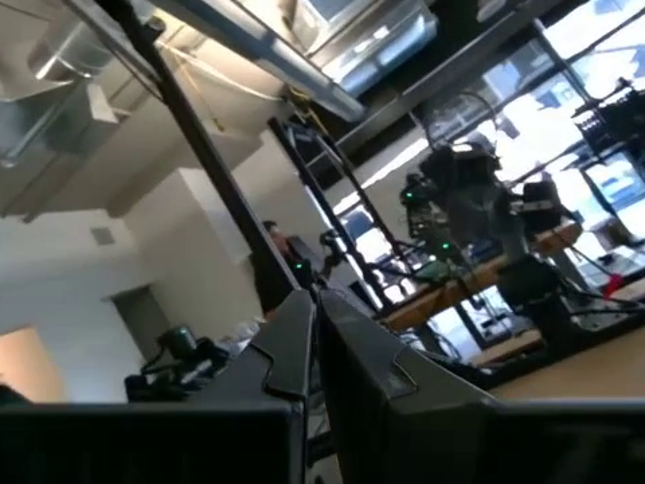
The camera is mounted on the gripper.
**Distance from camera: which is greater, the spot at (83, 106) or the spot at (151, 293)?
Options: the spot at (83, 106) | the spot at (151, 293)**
the spot at (151, 293)

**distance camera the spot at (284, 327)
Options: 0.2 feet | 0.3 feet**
0.3 feet

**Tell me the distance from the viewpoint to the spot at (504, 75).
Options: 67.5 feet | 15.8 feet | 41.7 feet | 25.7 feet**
15.8 feet

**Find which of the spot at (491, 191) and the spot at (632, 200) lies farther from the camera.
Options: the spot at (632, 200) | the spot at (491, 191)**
the spot at (632, 200)

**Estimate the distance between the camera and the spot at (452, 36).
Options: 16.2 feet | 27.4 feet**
16.2 feet

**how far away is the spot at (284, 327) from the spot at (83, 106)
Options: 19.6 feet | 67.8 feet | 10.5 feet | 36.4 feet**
10.5 feet

